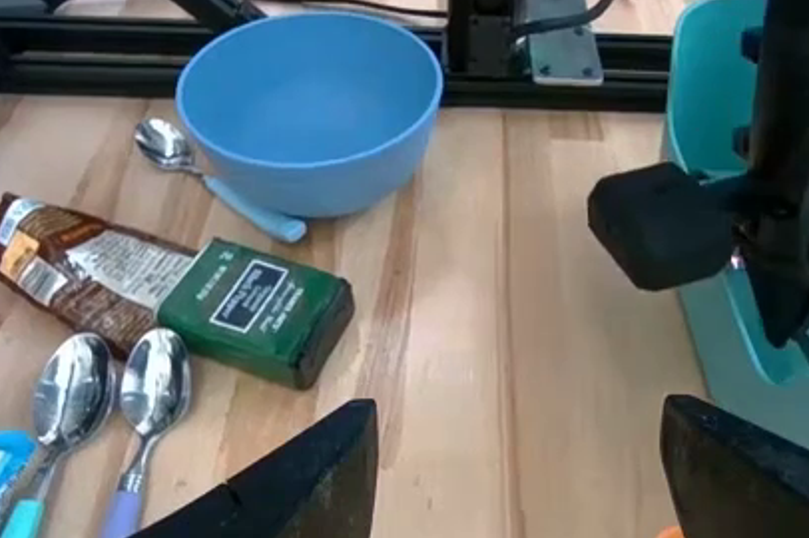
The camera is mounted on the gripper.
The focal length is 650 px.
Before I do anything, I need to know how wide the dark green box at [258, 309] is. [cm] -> 6.0 cm or so.
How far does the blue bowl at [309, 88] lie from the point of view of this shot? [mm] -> Around 427 mm.
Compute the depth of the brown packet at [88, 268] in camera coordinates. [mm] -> I'd estimate 352 mm.
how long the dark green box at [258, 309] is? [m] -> My estimate is 0.087 m.
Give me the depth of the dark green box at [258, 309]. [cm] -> Roughly 32.7 cm.
